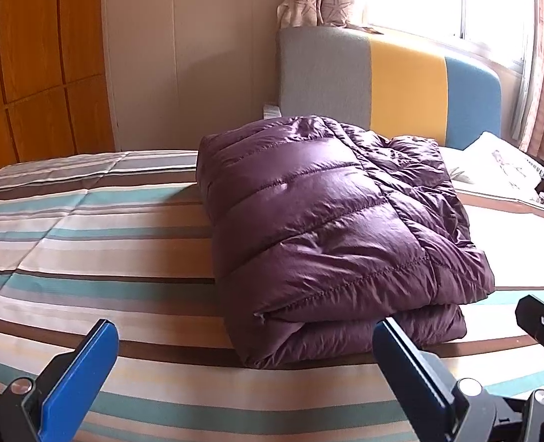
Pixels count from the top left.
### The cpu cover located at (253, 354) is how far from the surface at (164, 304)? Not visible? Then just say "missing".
missing

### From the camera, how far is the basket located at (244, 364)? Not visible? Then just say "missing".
missing

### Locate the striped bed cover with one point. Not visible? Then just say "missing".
(54, 252)

